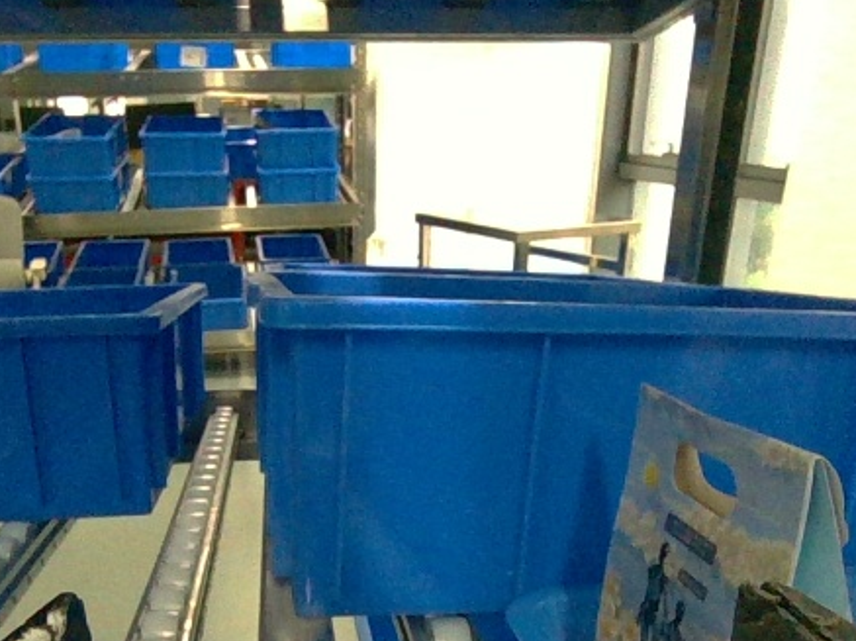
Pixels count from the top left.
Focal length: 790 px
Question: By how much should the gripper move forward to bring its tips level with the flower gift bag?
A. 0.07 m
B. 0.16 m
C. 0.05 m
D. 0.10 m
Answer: B.

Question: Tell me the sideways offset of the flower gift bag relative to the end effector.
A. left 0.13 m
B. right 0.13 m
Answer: B.

